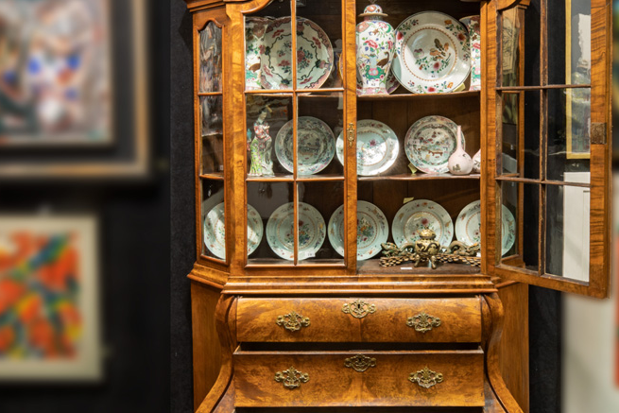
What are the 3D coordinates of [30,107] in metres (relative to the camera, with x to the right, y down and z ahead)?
(-1.27, -0.45, 3.16)

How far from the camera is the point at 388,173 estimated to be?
107 inches

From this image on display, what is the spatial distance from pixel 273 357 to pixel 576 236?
1182 mm

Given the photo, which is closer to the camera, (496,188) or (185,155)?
(496,188)

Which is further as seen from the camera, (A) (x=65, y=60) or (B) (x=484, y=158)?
(A) (x=65, y=60)

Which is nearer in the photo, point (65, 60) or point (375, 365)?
point (375, 365)

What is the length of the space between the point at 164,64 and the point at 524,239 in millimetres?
1747

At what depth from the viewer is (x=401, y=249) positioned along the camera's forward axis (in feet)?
8.90

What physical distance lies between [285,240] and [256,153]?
357mm

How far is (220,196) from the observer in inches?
110

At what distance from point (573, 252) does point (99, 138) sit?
2115mm

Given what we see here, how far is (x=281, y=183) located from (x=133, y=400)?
1373 mm

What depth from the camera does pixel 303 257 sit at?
8.54 feet

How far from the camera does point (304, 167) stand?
2.61m

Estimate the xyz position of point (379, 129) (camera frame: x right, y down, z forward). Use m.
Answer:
(0.29, -0.32, 2.77)

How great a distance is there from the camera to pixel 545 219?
2376mm

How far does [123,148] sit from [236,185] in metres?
0.81

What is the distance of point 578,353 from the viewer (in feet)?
9.94

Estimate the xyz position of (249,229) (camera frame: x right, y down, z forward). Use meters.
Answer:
(-0.23, 0.09, 2.62)

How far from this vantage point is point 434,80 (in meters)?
2.71

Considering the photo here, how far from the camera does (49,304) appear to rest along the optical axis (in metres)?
3.24
